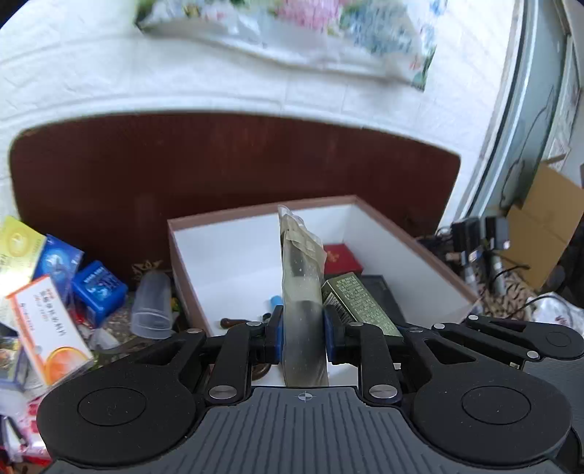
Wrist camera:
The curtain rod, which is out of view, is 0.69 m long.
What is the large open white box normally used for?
It is normally used for storing or carrying things.
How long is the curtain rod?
0.69 m
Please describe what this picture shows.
A black gripper holds a greyish crinkled item in front of an open white box, with colourful packets to the left and a dark brown headboard behind.
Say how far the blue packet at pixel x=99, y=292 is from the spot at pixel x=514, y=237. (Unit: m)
1.52 metres
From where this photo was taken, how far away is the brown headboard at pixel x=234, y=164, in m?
0.34 metres
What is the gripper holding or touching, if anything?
It appears to be holding an upright, greyish, crinkled item with a pale top between its black jaws.
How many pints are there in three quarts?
There are six pints in three quarts.
